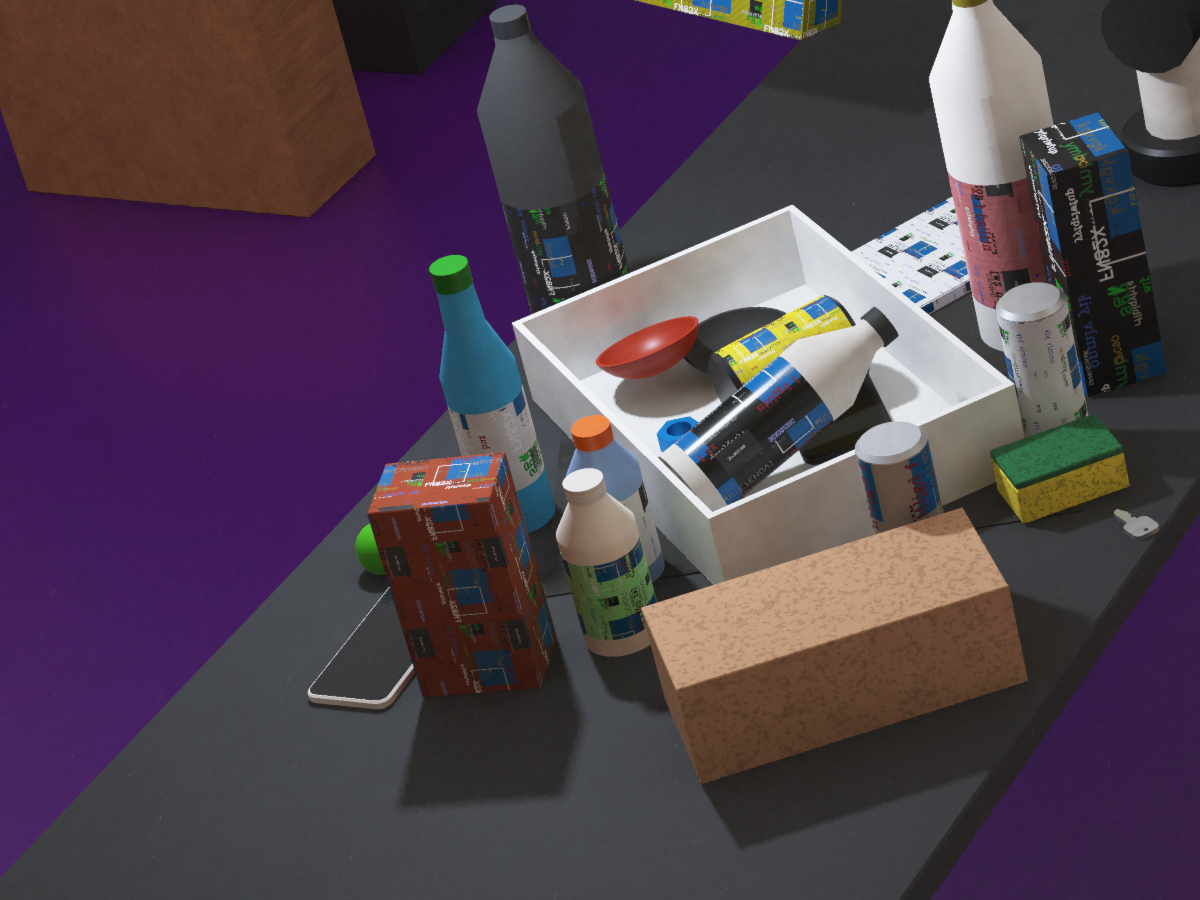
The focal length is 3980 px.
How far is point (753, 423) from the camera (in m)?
3.023
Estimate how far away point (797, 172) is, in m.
3.514
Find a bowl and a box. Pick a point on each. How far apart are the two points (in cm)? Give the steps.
Bowl: at (650, 349), depth: about 325.6 cm
Box: at (1095, 249), depth: about 303.1 cm
Difference in the image plane: about 34.3 cm
Depth difference = 325.6 - 303.1 = 22.5 cm
Total distance = sqrt(difference in the image plane^2 + depth difference^2) = sqrt(34.3^2 + 22.5^2) = 41.0 cm
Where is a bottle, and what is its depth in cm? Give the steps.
Pixel: (547, 168)
Edges: (492, 167), (595, 139)
Span in pixels = sqrt((595 - 492)^2 + (167 - 139)^2) = 107 px
Physical span: about 8.6 cm
Depth = focal length * physical span / span in pixels = 3980 * 8.6 / 107 = 319.9 cm
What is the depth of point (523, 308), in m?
5.164
